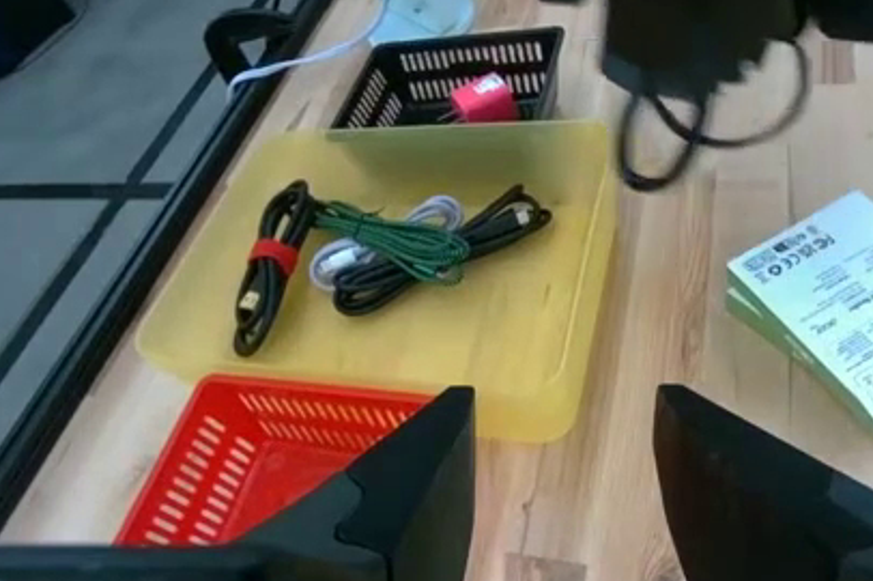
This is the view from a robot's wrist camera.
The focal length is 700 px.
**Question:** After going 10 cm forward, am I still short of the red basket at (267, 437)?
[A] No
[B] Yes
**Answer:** B

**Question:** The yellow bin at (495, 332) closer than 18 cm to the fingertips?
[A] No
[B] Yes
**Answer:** A

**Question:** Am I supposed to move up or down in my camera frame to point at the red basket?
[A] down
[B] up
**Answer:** A

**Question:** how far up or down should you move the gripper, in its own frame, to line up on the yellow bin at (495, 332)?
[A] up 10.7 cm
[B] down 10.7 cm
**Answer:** B

